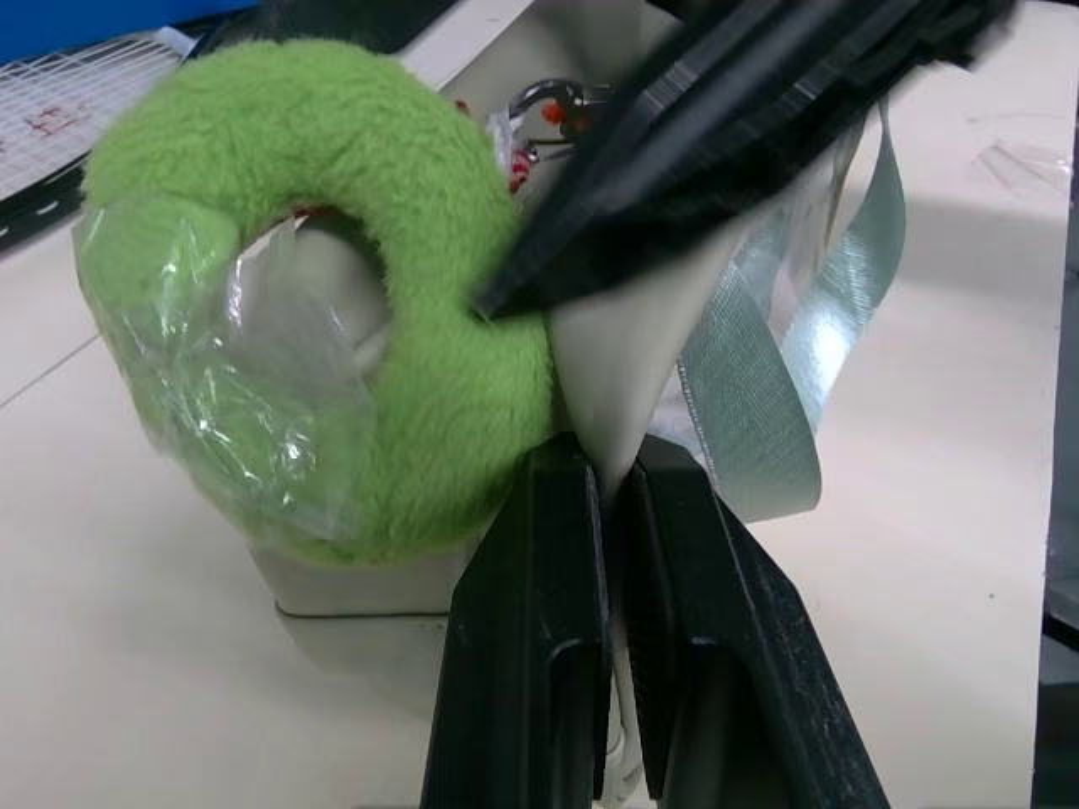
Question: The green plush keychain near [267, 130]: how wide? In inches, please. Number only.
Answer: 2.2

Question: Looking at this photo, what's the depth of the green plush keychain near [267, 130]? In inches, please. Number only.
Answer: 3.6

